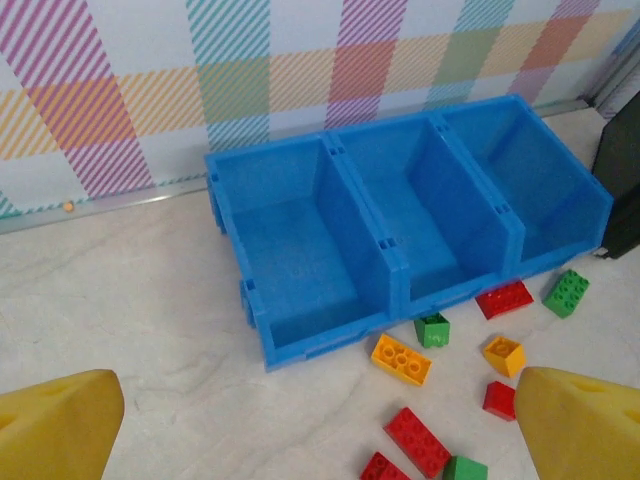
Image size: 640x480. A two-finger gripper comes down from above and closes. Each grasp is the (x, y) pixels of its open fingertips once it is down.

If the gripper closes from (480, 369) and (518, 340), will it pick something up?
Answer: Yes

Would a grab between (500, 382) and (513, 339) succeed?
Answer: Yes

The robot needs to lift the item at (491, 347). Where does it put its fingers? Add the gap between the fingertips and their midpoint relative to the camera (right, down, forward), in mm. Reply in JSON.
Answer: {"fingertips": [[482, 335], [522, 377]], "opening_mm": 63, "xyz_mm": [226, 138, 469]}

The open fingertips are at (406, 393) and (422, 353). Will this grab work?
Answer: Yes

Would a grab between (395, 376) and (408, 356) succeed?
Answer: No

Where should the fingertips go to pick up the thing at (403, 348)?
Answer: [[389, 386], [413, 347]]

